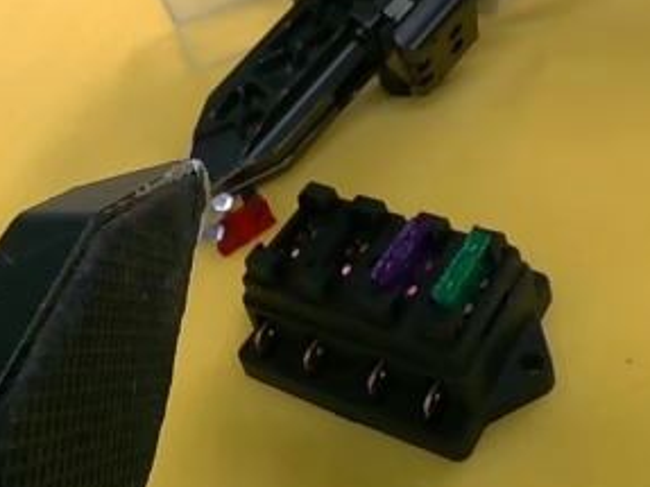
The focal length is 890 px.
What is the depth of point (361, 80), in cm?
27.1
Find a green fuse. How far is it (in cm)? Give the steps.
Position in the image: (458, 282)
Opposite edges: (442, 307), (489, 234)
Size in pixels = √((489 − 442)² + (307 − 234)²) = 87 px
Actual size ≈ 2.0 cm
Depth = focal length × actual size ÷ size in pixels = 890 × 2.0 ÷ 87 = 20.5 cm
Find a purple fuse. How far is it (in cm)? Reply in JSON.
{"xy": [408, 245], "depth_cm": 20.1}
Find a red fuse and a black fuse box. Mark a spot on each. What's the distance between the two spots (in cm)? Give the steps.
Red fuse: at (247, 223), depth ≈ 26.0 cm
Black fuse box: at (392, 320), depth ≈ 19.4 cm
Offset across the image ≈ 4.7 cm
Depth offset = 26.0 − 19.4 = 6.6 cm
Total distance = √(offset across the image² + depth offset²) = √(4.7² + 6.6²) = 8.1 cm
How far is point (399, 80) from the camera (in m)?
0.288
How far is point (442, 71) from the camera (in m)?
0.285
